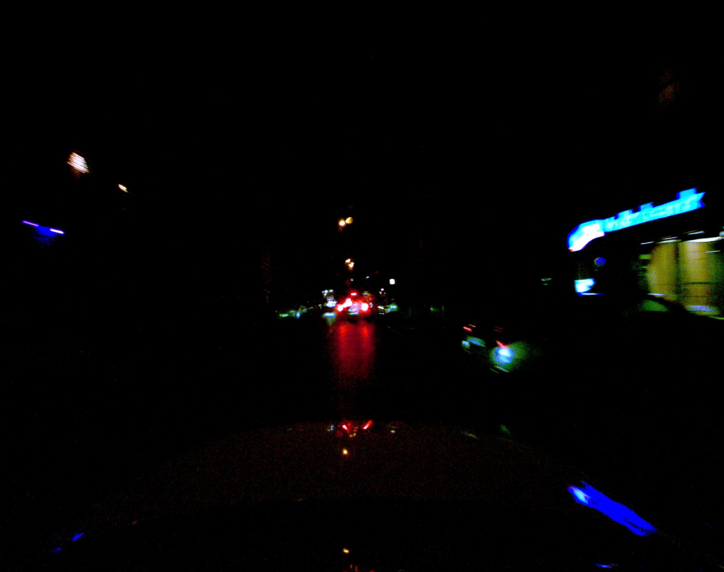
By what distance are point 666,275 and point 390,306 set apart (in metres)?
17.3

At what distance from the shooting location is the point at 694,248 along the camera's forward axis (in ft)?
37.2

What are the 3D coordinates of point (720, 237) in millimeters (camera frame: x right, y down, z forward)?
(9709, -1286, 9476)

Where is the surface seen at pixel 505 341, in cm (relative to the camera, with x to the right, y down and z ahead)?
(221, 86, 528)

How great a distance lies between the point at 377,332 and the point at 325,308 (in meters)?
24.8

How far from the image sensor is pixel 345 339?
40.6 feet

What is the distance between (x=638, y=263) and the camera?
13.5 metres

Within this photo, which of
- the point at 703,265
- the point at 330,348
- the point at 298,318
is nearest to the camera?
the point at 330,348

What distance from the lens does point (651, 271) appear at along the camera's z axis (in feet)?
37.9

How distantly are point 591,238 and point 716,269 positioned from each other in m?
4.21

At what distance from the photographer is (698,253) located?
11362 mm

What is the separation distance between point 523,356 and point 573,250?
1443cm

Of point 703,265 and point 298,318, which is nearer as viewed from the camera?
point 703,265

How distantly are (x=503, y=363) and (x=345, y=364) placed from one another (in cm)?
382

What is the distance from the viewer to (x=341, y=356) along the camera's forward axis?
858 centimetres

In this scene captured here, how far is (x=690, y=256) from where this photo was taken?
11313mm

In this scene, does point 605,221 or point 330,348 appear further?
point 605,221

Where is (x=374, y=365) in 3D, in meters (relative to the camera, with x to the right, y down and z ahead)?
(0.26, 1.83, 7.78)

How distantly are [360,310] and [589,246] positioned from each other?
44.7 feet

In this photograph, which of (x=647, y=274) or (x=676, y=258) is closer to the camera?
(x=676, y=258)

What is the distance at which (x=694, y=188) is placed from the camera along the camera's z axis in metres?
10.3

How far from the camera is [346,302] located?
2370 cm

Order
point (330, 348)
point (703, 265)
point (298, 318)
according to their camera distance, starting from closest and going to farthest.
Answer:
point (330, 348) < point (703, 265) < point (298, 318)
